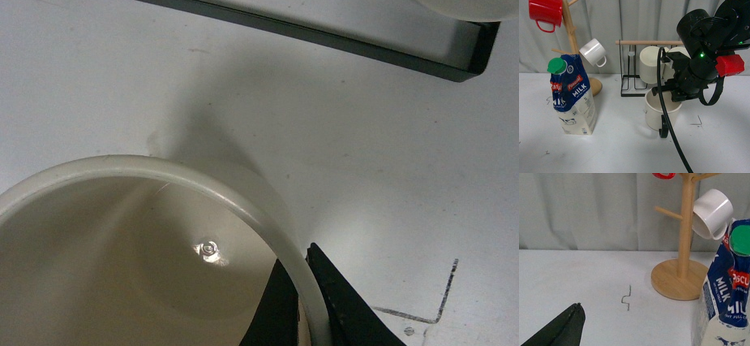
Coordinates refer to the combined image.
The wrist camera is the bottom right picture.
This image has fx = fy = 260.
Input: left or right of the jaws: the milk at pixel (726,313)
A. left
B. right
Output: B. right
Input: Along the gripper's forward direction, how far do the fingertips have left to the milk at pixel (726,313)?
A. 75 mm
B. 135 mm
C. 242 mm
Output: B. 135 mm
